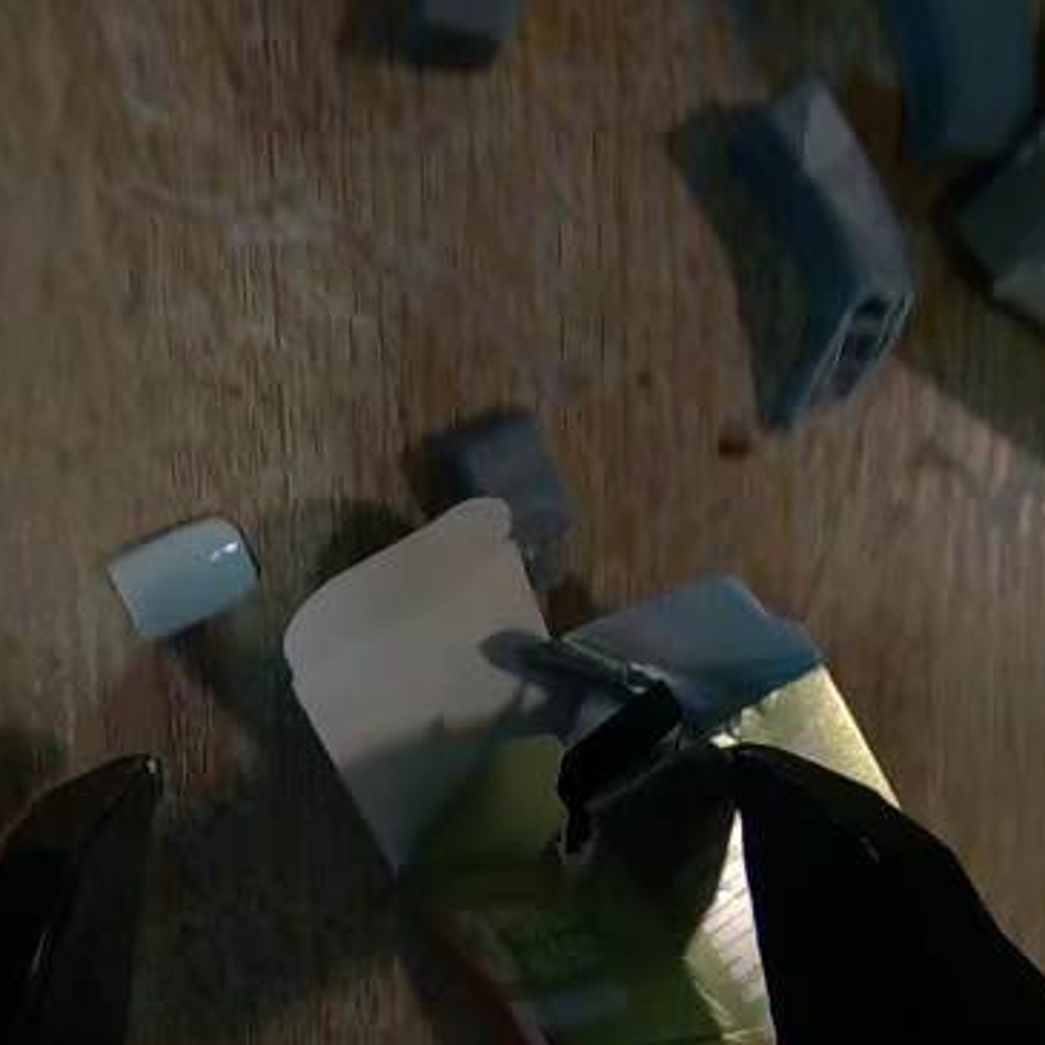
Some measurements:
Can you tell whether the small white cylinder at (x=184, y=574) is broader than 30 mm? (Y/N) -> N
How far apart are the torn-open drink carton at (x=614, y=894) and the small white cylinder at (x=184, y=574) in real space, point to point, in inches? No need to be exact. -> About 2 in.
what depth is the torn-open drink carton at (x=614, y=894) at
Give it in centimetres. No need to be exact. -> Looks like 11 cm.
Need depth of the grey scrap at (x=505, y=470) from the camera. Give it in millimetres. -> The depth is 126 mm.
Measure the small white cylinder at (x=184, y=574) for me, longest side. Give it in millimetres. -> Around 16 mm long.
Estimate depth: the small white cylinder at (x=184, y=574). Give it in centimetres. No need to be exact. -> Maybe 13 cm.
